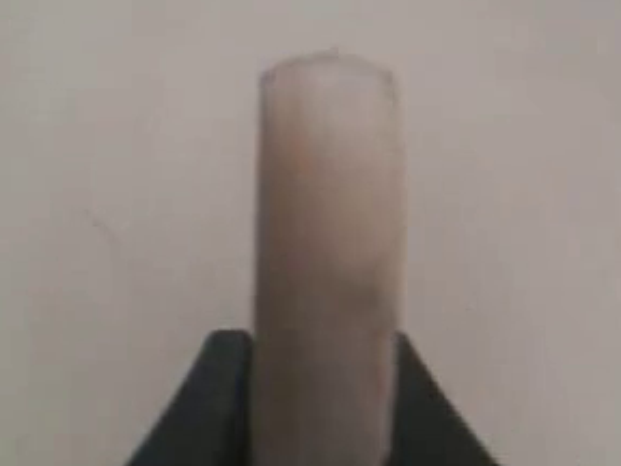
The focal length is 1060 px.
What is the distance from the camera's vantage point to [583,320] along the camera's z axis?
16.04 inches

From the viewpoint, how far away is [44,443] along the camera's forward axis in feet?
1.108

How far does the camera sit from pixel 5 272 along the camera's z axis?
39.8 centimetres

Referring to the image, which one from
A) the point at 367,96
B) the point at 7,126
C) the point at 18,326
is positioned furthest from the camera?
the point at 7,126

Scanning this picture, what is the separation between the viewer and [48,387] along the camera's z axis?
35.6 centimetres

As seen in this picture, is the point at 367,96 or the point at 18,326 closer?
the point at 367,96

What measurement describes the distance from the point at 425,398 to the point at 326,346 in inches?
1.02

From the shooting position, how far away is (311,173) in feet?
0.257

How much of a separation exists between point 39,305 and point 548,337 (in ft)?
0.607

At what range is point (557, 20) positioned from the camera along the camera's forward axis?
63.0cm

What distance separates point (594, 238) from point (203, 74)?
0.210 metres

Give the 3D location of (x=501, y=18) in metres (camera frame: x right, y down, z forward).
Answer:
(0.114, -0.128, 0.626)

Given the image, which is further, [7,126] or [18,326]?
[7,126]

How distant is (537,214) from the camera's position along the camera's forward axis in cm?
46.2

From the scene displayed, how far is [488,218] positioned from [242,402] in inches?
14.37

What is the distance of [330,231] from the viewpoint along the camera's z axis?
0.079 m

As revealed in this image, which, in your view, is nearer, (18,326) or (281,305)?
(281,305)

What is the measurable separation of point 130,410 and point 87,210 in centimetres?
11.1

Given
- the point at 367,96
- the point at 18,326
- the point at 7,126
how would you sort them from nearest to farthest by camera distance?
the point at 367,96, the point at 18,326, the point at 7,126

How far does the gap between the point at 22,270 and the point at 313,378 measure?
1.100 feet

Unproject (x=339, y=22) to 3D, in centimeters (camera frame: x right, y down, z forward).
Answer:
(1.7, -12.1, 60.2)

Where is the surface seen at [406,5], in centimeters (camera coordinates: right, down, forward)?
(5.8, -13.7, 63.1)

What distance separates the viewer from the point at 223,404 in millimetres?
100
